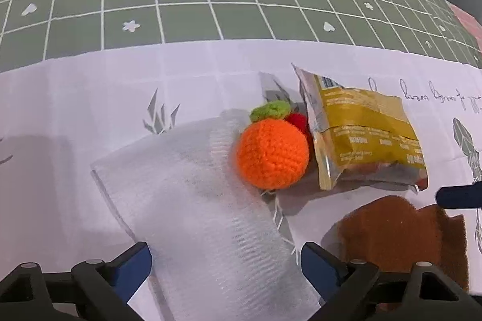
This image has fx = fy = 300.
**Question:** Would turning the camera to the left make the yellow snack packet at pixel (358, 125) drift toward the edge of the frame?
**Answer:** yes

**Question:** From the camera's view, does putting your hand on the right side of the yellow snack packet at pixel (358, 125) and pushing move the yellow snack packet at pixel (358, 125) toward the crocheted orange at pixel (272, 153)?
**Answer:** yes

